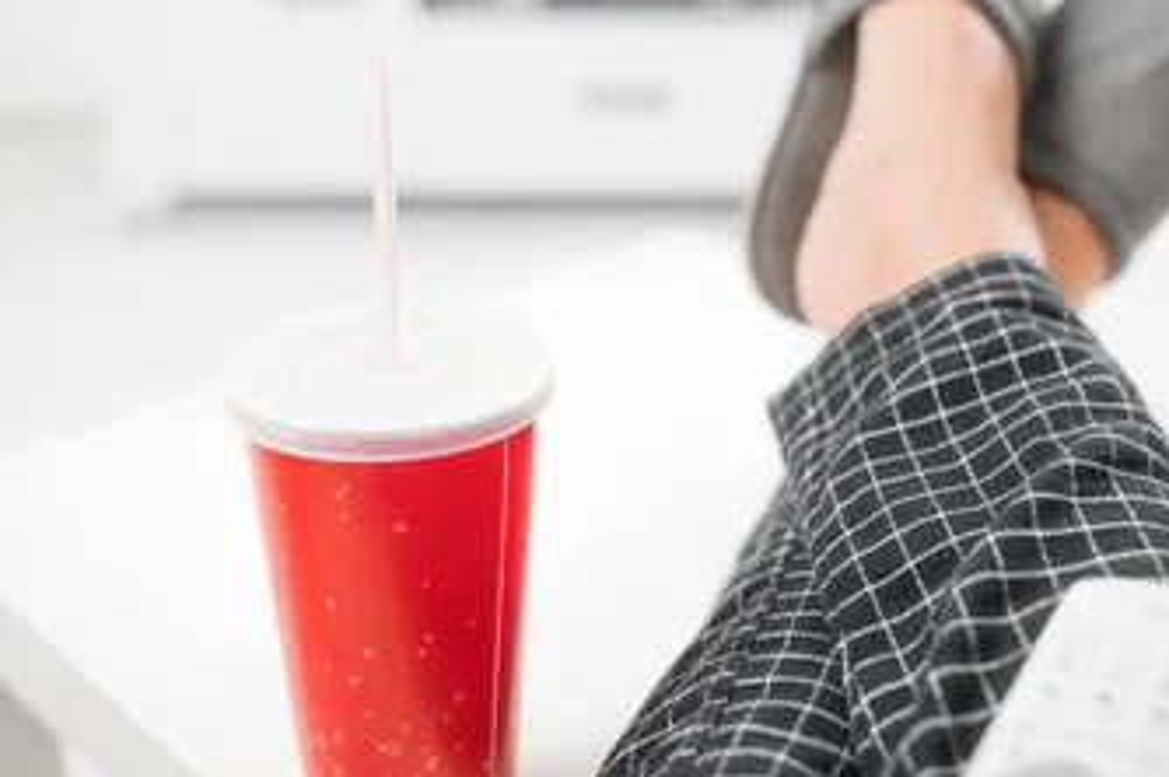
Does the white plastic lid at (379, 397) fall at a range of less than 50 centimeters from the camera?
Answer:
no
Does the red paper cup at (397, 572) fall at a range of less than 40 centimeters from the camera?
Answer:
no
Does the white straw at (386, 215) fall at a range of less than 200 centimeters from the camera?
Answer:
yes
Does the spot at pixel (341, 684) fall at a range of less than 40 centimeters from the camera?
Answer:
no
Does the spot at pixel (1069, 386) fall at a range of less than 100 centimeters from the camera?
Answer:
yes
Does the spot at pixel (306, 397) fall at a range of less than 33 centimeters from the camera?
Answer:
no
